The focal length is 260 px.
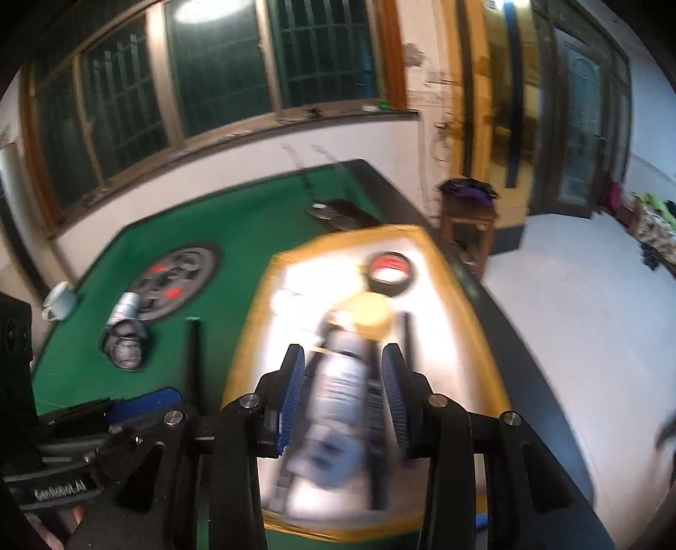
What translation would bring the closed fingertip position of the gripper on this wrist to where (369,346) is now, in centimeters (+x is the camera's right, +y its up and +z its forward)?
(2.5, -1.6, 9.3)

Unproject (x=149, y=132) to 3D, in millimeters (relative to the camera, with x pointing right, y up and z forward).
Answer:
(-1190, 966, 1084)

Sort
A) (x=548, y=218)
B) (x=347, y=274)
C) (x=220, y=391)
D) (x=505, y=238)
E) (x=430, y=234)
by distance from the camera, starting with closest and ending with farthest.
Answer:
(x=220, y=391)
(x=347, y=274)
(x=430, y=234)
(x=505, y=238)
(x=548, y=218)

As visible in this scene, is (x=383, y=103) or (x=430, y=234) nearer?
(x=430, y=234)

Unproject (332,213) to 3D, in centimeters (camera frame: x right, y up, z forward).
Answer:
(-1.2, 13.1, 45.1)

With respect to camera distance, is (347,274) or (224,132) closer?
(347,274)

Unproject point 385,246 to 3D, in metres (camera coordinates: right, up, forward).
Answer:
(0.056, 0.049, 0.313)

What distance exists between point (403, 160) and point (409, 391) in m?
1.57

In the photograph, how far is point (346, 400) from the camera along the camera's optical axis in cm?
17.8

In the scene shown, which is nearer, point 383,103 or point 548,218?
point 383,103

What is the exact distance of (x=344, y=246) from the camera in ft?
1.04

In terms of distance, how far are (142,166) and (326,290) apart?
1.67 meters

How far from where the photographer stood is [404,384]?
0.294 ft

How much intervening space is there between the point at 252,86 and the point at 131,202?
0.99 metres

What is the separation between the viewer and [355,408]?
175mm

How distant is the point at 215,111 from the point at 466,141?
4.861 feet

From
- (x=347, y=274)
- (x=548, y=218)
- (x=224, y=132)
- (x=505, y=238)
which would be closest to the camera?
(x=347, y=274)

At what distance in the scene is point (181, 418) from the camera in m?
0.06

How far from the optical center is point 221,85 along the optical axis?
1037 mm

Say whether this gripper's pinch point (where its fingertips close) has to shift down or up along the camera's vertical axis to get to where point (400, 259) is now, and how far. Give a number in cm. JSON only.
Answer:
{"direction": "up", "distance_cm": 6.8}

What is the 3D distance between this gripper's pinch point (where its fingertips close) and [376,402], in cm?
8.3

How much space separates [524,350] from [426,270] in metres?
0.14

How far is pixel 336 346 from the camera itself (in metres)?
0.22

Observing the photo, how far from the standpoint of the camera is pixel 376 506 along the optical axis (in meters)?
0.13

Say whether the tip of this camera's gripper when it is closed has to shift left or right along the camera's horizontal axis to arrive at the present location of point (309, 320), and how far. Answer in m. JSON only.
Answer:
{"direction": "left", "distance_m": 0.030}

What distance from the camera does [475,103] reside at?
1.01 meters

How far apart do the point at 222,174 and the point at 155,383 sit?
4.280ft
